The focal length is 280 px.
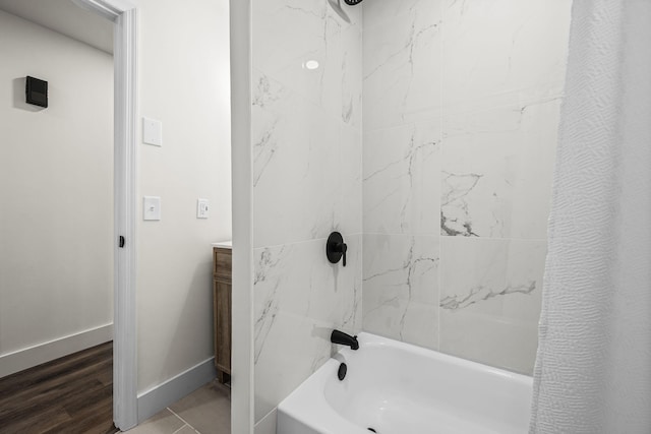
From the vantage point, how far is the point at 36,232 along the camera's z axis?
199 cm

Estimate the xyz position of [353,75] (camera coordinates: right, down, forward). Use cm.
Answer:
(13, -67, 132)

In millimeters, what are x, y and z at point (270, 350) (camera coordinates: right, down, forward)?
(-173, 417, 870)

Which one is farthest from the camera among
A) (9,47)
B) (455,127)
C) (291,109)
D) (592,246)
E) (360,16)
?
(9,47)

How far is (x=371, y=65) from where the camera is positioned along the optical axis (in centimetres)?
137

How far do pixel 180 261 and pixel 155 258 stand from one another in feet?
0.51

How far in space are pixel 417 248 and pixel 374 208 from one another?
28 cm

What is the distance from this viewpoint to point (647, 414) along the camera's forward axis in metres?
0.43

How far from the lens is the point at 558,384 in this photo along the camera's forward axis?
0.44m

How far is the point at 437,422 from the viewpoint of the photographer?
1.14 metres

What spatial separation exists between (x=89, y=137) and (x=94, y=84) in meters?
0.44

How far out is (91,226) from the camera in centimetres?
228

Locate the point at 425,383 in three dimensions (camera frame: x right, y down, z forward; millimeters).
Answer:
(440, 733, 1222)

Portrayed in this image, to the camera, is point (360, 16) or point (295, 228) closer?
point (295, 228)

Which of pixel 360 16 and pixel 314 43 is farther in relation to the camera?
pixel 360 16

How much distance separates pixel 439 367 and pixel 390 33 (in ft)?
5.04

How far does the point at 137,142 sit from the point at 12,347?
1.76 m

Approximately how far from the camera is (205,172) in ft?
5.78

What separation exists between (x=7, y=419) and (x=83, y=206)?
1417 millimetres

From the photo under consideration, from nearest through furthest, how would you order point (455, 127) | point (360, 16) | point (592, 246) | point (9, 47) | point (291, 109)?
point (592, 246) < point (291, 109) < point (455, 127) < point (360, 16) < point (9, 47)

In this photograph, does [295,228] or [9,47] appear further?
[9,47]

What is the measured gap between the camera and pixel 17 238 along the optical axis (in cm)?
190

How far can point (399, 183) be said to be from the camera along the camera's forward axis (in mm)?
1303
